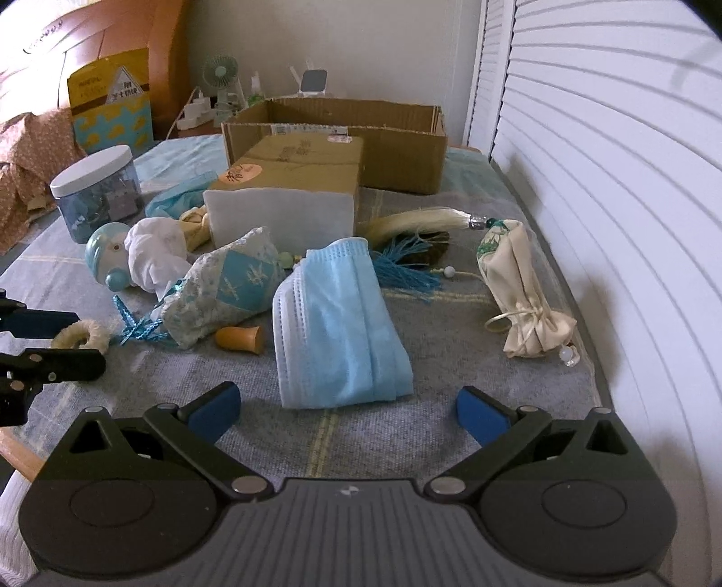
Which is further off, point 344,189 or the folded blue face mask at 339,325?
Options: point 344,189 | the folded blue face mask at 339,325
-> point 344,189
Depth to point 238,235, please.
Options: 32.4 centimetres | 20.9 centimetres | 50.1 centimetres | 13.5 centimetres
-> 20.9 centimetres
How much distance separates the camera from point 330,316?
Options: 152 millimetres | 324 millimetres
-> 152 millimetres
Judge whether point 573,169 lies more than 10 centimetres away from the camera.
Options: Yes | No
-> Yes
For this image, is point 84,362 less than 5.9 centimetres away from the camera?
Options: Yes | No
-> No
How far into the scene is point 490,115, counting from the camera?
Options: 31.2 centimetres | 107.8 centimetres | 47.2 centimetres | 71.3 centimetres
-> 47.2 centimetres
